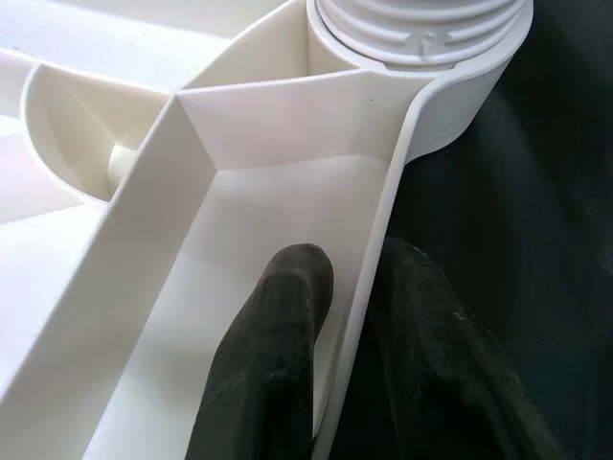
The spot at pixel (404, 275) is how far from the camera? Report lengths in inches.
Approximately 2.9 inches.
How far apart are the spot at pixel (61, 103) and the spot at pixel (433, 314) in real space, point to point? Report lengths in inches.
Approximately 4.6 inches.
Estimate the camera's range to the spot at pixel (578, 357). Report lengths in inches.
Approximately 3.8 inches.
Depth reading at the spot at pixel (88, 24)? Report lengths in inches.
Approximately 6.5 inches.
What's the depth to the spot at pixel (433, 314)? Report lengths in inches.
Approximately 2.5 inches.
